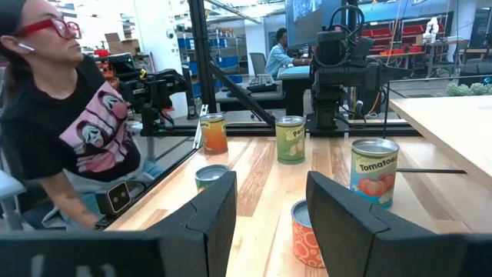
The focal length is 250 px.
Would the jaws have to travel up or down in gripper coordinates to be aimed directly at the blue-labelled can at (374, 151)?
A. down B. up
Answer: A
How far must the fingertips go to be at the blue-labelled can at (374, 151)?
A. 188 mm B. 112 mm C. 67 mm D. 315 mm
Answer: D
